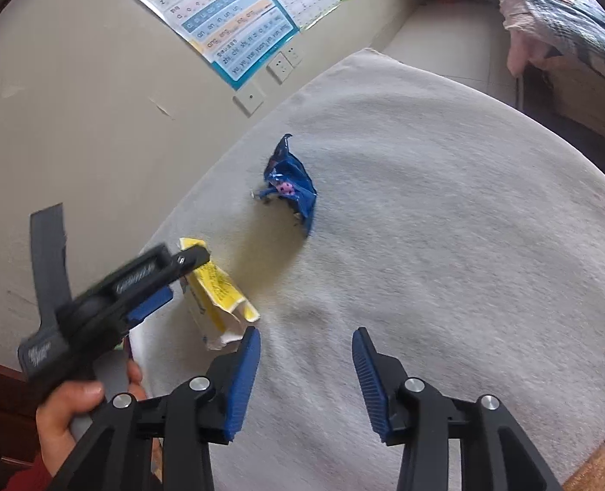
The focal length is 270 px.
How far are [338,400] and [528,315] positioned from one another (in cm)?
14.6

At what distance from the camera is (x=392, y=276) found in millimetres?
186

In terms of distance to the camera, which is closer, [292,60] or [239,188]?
[239,188]

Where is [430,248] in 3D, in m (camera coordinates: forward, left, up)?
(0.179, -0.093, -0.001)

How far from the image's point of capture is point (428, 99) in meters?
0.24

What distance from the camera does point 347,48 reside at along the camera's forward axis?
94.9 cm

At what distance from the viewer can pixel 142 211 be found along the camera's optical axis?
599 millimetres

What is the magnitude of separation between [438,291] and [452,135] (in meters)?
0.15

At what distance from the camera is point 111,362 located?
5.14 inches

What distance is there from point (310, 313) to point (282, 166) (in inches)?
5.50

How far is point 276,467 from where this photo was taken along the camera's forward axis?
157 mm

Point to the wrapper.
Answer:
(293, 187)

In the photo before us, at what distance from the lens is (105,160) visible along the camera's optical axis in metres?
0.48

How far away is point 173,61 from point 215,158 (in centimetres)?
32.2

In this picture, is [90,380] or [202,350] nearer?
[90,380]

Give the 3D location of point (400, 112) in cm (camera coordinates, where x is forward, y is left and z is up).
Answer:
(25.0, -10.5, 14.7)

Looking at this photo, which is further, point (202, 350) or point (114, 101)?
point (114, 101)

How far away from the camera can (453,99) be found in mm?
222

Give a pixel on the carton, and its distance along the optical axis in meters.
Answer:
(217,303), 0.197 meters
